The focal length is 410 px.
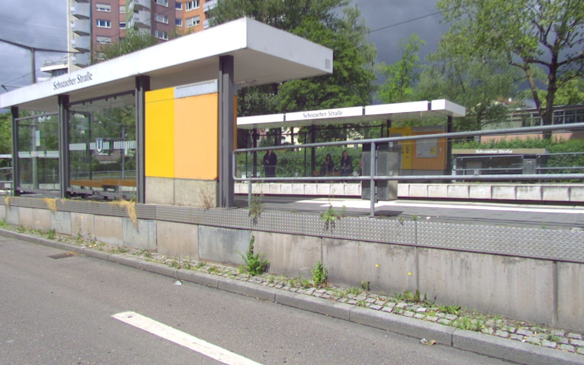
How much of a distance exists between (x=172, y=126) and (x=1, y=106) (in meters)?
8.78

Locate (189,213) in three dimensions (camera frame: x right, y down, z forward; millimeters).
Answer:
(-1689, 501, 6574)

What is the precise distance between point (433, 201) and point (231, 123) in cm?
330

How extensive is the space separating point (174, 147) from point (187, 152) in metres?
0.39

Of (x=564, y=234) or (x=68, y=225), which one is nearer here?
(x=564, y=234)

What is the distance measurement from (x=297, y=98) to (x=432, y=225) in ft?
105

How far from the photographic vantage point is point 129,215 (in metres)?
7.62

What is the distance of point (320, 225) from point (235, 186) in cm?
176

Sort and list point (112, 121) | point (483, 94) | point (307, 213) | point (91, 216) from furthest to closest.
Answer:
point (112, 121), point (483, 94), point (91, 216), point (307, 213)

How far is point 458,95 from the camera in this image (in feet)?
115

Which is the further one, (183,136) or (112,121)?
(112,121)

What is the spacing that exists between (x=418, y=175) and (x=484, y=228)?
84cm

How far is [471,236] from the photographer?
4.06 meters

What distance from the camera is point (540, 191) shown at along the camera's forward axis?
11439 mm

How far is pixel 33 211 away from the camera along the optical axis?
1089 centimetres

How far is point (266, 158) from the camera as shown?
62.8 feet

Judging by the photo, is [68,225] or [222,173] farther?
[68,225]

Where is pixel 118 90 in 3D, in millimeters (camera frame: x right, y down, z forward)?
(-4043, -2077, 9146)

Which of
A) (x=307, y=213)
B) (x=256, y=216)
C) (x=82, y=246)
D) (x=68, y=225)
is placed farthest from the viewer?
(x=68, y=225)

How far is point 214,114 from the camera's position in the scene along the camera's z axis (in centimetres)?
629

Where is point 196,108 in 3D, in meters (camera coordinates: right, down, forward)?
(-1.57, -1.17, 6.52)

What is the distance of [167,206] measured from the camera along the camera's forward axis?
6959 mm

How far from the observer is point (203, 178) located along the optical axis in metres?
6.45
